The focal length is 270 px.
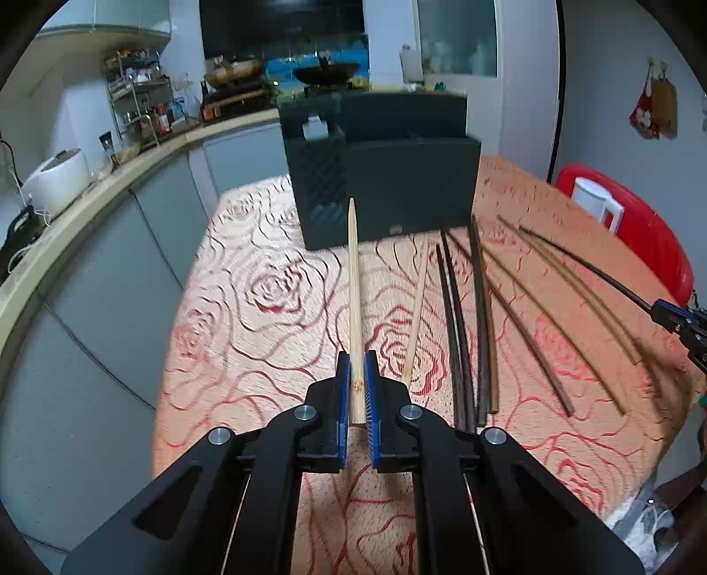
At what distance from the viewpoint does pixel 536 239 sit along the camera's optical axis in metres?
0.30

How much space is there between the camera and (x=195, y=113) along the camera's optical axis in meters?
1.09

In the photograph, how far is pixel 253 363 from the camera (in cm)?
20.3

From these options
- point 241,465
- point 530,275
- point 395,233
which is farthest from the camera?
point 395,233

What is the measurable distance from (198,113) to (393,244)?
1556mm

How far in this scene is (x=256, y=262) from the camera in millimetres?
301

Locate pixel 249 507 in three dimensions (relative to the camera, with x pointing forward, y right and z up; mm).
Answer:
(41, -22, -45)

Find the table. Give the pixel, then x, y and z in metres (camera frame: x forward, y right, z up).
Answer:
[248,319], at (0.238, -0.097, -0.024)

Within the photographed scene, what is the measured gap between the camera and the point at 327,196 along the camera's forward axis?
261 mm

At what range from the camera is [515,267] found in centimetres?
26.1

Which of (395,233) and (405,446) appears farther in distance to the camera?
(395,233)

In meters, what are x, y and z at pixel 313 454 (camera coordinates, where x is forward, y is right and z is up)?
(0.063, -0.011, -0.043)

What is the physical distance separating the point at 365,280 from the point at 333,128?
0.489ft

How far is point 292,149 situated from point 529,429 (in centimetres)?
29.8

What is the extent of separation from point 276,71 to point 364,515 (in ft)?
5.71

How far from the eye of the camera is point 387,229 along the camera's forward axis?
0.30 meters

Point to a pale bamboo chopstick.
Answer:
[354,283]

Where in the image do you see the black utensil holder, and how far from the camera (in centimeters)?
(380, 177), 25.5 centimeters

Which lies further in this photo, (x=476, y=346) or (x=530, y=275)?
(x=530, y=275)

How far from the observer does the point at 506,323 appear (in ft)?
0.69

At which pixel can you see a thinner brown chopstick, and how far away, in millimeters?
[521, 328], 202 millimeters
